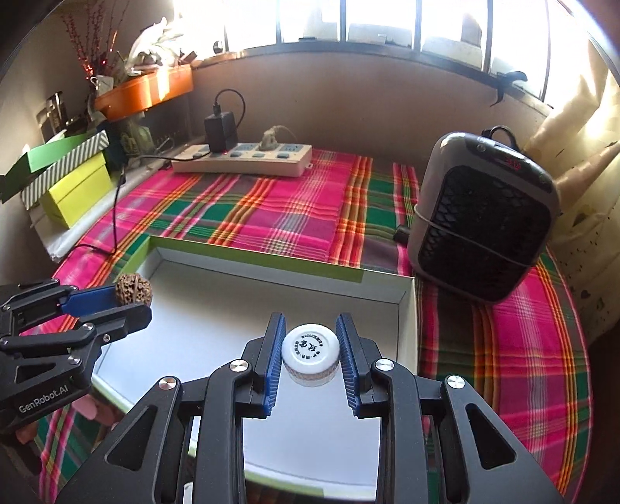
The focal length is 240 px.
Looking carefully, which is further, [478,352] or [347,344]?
[478,352]

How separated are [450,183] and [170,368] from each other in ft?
0.793

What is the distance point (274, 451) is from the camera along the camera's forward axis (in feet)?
0.366

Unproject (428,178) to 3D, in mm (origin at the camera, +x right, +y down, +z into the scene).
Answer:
(89, -60, 153)

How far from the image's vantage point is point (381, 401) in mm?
66

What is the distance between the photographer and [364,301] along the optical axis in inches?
7.22

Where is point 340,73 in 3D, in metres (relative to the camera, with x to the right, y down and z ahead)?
(0.061, -0.353, 0.347)

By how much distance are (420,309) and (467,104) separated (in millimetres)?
389

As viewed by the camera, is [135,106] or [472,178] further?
[135,106]

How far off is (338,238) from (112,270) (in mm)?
267

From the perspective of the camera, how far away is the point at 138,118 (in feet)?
1.161

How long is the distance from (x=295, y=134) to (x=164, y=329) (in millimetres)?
449

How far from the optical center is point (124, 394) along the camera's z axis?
12.4 cm

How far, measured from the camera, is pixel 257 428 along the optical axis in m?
0.122

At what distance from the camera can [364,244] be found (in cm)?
23.4

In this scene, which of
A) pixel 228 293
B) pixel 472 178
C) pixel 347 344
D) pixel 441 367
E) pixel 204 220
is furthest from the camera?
pixel 204 220

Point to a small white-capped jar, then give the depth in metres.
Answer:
[310,355], 0.100 metres

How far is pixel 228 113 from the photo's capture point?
324mm

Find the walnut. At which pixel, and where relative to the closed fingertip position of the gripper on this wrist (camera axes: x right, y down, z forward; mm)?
[134, 289], offset (-114, -17, -5)
